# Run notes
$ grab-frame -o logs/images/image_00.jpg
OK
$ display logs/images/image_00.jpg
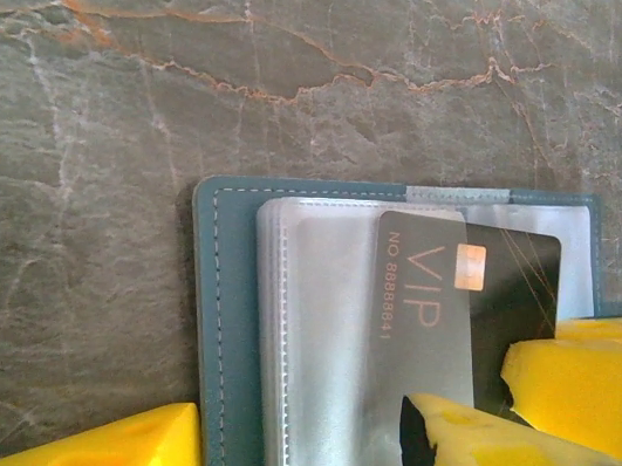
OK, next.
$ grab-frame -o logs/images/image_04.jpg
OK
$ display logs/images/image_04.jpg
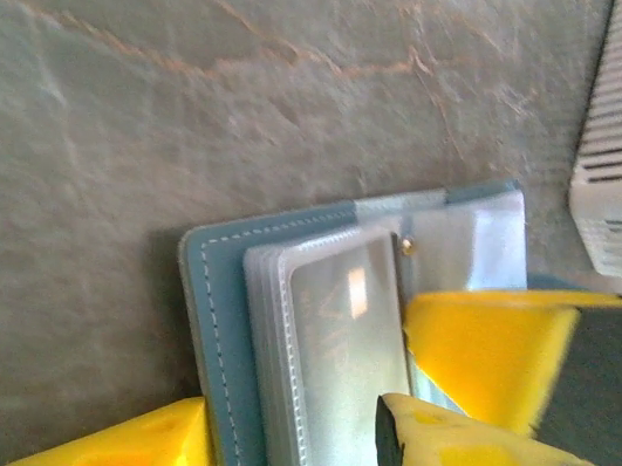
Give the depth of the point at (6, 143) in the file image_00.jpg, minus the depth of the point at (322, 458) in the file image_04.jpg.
-22mm.
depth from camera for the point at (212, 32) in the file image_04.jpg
99mm.
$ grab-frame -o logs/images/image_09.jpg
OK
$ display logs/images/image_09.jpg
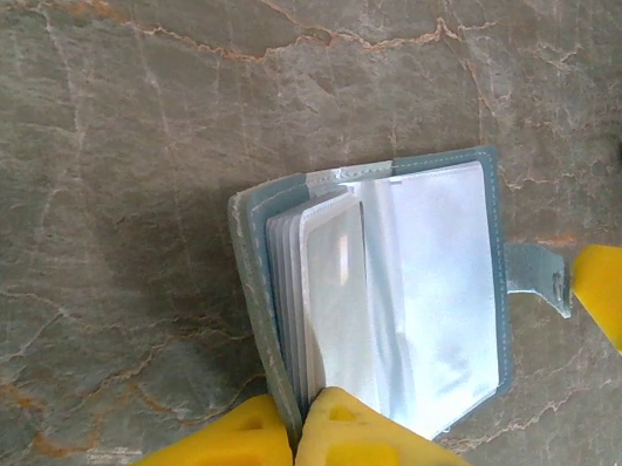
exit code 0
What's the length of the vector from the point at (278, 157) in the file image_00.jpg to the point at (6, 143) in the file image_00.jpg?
53mm.
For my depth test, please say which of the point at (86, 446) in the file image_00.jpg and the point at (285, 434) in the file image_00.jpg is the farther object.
The point at (285, 434) in the file image_00.jpg.
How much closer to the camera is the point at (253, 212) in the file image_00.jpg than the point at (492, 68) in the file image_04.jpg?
99mm.
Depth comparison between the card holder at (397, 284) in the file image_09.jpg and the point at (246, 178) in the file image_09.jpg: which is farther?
The card holder at (397, 284) in the file image_09.jpg.
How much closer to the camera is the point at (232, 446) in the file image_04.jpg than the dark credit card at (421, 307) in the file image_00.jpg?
22mm.
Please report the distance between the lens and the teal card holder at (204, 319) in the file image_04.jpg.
85mm.
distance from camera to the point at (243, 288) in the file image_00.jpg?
95mm.
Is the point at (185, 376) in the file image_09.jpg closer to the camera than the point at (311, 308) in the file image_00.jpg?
No.
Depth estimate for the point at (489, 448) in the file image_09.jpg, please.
199mm.
